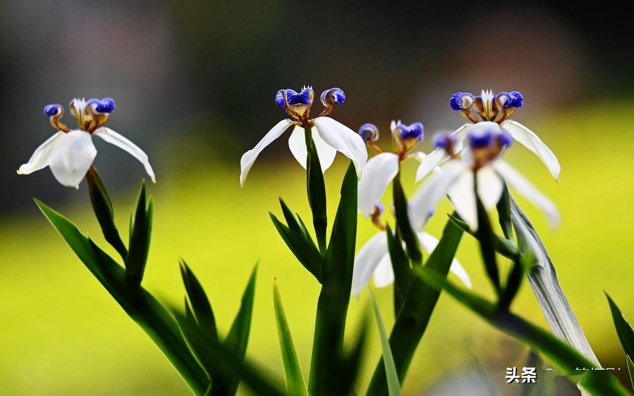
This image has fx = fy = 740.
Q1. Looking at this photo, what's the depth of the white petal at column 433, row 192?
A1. 31.5 centimetres.

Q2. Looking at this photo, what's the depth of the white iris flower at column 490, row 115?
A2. 44.6 centimetres.

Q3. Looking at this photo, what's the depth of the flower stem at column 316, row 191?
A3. 42.5 centimetres.

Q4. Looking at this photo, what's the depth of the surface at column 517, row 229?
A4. 41.6 centimetres.

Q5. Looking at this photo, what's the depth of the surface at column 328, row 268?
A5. 40.4 centimetres.

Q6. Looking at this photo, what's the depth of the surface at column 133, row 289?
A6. 42.4 centimetres.

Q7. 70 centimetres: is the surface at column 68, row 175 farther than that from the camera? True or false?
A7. False.

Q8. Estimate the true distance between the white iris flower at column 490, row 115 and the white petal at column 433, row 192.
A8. 15.0 centimetres.

